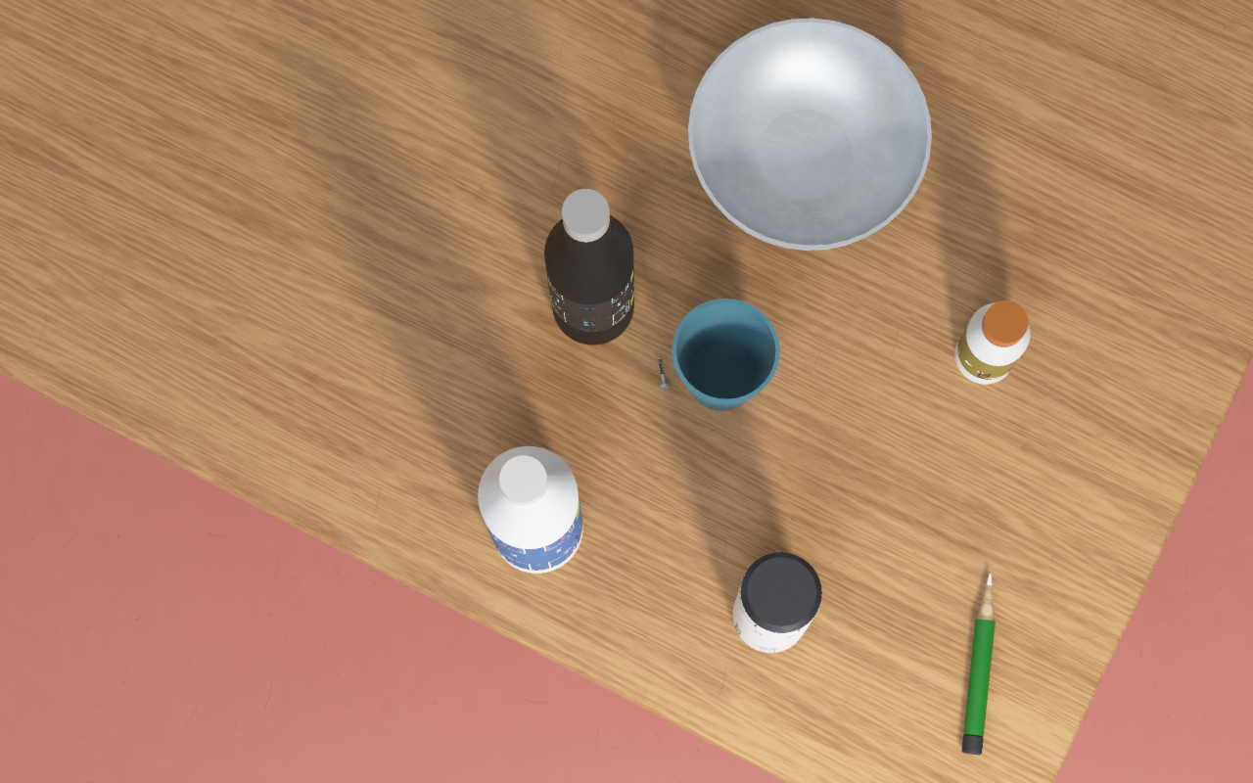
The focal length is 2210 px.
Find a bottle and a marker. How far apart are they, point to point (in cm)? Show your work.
Bottle: at (590, 270), depth ≈ 144.6 cm
Marker: at (979, 674), depth ≈ 153.8 cm
Offset in the image plane ≈ 38.6 cm
Depth offset = 153.8 - 144.6 = 9.2 cm
Total distance = sqrt(offset in the image plane^2 + depth offset^2) = sqrt(38.6^2 + 9.2^2) = 39.7 cm
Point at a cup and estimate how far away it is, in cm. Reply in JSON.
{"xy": [725, 352], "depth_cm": 160.0}
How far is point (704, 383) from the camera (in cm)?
159.5
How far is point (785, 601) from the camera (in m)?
1.43
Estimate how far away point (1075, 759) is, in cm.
218.0
